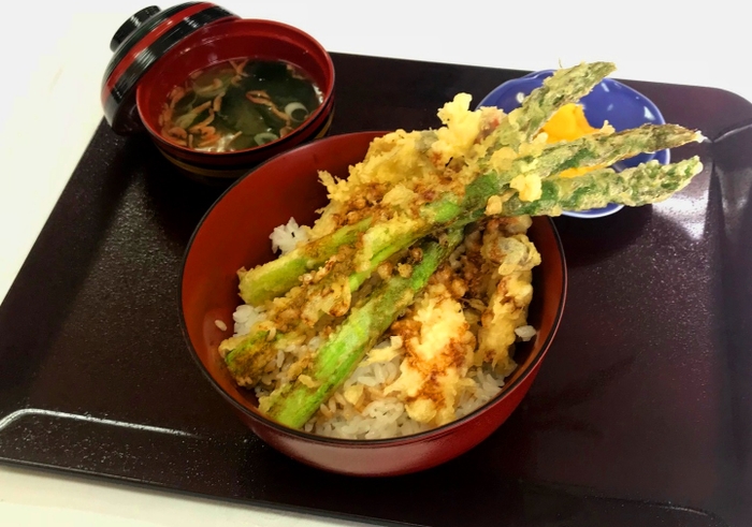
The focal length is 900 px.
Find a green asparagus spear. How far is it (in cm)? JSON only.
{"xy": [512, 205], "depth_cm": 34.5}
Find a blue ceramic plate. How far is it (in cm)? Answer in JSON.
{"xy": [596, 113], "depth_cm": 46.3}
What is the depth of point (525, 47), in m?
0.542
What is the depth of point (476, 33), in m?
0.551
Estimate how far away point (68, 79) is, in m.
0.539
